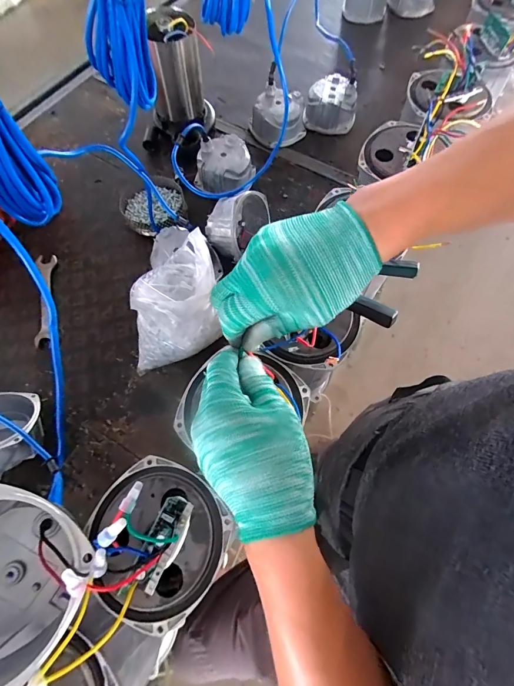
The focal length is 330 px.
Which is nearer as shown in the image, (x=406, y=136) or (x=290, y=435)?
(x=290, y=435)

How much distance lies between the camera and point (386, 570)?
0.256 m

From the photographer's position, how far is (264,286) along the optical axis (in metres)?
0.234

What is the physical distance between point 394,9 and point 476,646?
1595 mm

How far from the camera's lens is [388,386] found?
1.506 m

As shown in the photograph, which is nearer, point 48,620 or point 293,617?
point 293,617

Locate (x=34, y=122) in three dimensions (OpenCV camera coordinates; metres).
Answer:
(-0.594, -0.588, 0.883)

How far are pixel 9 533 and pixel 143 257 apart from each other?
559 mm

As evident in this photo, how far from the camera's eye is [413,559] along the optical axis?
0.239 meters

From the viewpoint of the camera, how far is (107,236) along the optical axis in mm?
755

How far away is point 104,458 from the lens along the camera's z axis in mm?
575

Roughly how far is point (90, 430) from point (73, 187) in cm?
59.4

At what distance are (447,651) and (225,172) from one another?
0.787m

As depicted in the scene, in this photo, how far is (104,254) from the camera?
0.734 meters

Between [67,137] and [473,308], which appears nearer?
[67,137]

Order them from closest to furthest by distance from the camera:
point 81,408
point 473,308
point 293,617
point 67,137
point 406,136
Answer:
point 293,617 → point 406,136 → point 81,408 → point 67,137 → point 473,308

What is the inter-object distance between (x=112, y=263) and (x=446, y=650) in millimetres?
768

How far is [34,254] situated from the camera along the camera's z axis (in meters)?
0.726

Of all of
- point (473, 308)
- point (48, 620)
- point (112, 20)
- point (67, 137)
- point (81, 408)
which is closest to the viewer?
point (48, 620)

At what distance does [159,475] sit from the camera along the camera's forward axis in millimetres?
342

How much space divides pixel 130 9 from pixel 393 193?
36.9cm

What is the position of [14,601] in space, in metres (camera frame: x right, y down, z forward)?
(-0.215, 0.230, 0.294)

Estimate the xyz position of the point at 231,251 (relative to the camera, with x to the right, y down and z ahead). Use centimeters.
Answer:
(-4.9, -17.5, 63.2)
